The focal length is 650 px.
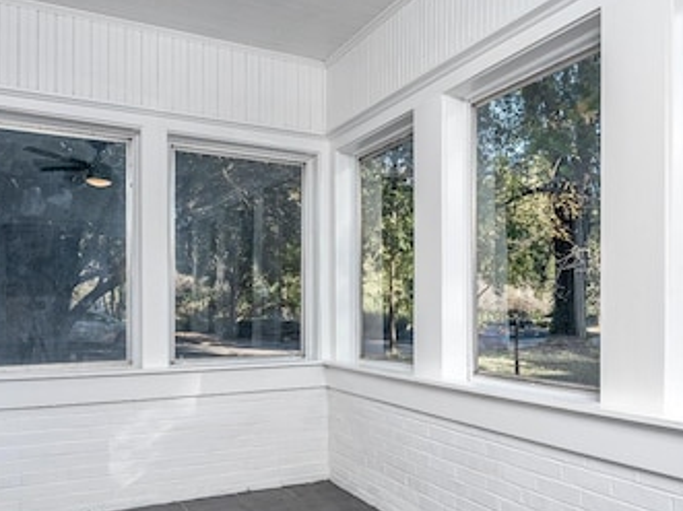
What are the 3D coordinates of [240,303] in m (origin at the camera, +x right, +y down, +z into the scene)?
(-0.64, 0.33, 4.32)

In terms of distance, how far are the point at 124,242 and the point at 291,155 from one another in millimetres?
1225

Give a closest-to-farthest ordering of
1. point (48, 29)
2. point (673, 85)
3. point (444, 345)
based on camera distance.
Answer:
point (673, 85) < point (444, 345) < point (48, 29)

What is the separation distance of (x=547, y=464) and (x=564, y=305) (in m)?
0.65

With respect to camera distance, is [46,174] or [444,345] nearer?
[444,345]

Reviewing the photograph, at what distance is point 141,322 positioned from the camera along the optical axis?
3985mm

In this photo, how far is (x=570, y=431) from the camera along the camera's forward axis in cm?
232

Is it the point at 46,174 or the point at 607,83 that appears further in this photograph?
the point at 46,174

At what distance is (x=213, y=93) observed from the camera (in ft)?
13.9

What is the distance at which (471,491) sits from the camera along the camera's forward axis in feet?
9.42

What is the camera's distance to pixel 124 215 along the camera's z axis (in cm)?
409

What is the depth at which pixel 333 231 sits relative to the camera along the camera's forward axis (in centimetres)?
448

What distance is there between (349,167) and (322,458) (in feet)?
6.46

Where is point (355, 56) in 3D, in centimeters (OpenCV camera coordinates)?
(11, -120, 412)

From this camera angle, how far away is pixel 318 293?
448cm

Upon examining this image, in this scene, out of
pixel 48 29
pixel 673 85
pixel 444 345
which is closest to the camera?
pixel 673 85

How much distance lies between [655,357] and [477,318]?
1198 millimetres

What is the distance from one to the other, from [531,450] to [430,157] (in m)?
1.56

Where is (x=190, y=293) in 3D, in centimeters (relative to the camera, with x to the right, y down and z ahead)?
(-92, 25, 418)

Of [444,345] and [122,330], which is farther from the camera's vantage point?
[122,330]

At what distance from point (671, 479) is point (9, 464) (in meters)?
3.32

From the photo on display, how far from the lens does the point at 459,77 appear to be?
315 centimetres

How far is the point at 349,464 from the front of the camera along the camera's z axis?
158 inches
